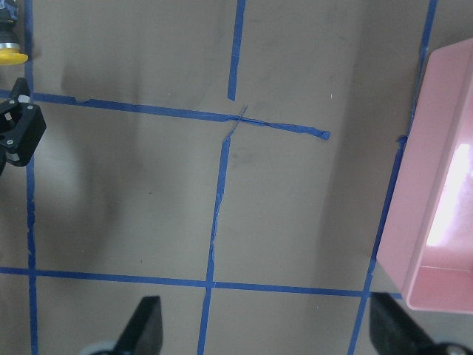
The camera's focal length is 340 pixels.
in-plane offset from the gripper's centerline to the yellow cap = 26 cm to the left / 17 cm up.
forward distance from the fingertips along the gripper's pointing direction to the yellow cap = 23 cm.
